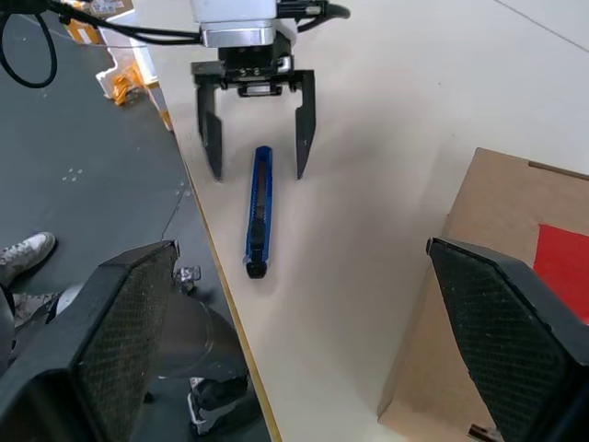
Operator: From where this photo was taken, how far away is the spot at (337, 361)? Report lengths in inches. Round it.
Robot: ~8 inches
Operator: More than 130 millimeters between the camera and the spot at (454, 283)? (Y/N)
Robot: N
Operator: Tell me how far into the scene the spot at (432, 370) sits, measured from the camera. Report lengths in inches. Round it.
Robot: ~6 inches
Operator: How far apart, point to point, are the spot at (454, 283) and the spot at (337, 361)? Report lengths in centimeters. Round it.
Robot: ~13 centimeters
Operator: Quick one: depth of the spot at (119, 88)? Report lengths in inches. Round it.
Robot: ~53 inches
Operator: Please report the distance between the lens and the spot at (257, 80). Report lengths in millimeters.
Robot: ~261 millimeters
